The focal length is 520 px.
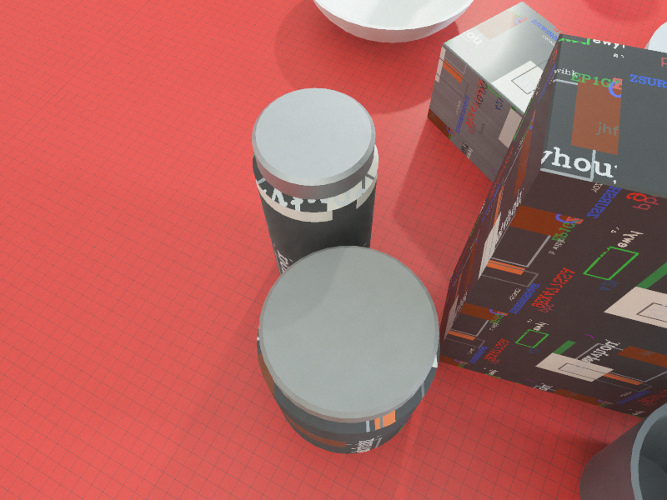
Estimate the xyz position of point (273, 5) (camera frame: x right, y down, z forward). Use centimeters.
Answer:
(-5.5, -22.2, 47.5)

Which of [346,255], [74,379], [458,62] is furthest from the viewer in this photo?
[458,62]

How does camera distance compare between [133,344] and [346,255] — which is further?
[133,344]

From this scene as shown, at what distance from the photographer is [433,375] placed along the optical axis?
23.6 cm

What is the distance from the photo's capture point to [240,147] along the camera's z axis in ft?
1.317

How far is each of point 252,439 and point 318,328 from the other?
115 mm

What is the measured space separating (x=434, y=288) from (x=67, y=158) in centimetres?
29.0

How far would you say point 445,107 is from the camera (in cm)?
38.3

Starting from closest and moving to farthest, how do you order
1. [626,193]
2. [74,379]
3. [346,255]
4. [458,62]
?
1. [626,193]
2. [346,255]
3. [74,379]
4. [458,62]

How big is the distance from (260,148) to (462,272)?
0.128 m

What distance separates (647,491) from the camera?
0.934 feet

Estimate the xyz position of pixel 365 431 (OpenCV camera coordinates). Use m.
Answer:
(0.014, 0.078, 0.226)

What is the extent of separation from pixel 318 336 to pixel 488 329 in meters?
0.088

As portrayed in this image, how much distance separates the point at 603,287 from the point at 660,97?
0.227 ft

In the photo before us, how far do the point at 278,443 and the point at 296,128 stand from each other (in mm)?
180

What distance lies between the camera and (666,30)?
0.385 metres

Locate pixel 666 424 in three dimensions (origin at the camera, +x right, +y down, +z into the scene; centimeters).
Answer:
(16.2, 8.5, 25.4)

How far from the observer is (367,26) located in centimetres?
40.0

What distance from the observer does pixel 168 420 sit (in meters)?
0.309

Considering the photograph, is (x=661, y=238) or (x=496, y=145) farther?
(x=496, y=145)

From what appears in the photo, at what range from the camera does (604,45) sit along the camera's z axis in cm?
16.9

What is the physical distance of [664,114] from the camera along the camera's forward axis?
0.156 m
